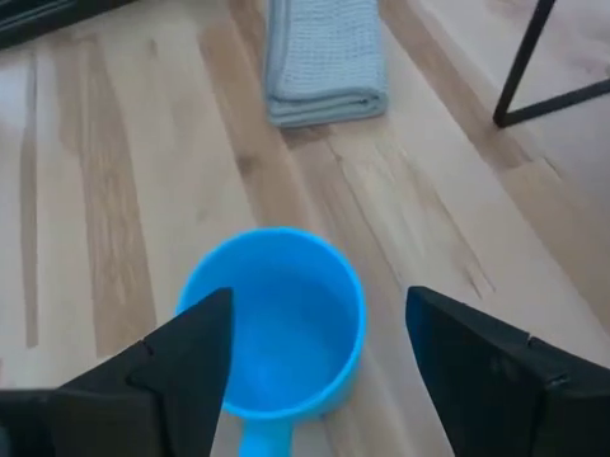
What's the camera's distance to pixel (439, 250)? Measure in centimeters.
28.4
What's the camera's distance to pixel (295, 302)? Measure in centimeters.
25.7
What's the camera's distance to pixel (343, 196)? Measure in centimeters.
31.3
What's the camera's distance to pixel (458, 59)? Measure in centimeters.
36.4
What's the camera's distance to pixel (22, 201)? Measure in centimeters.
35.1
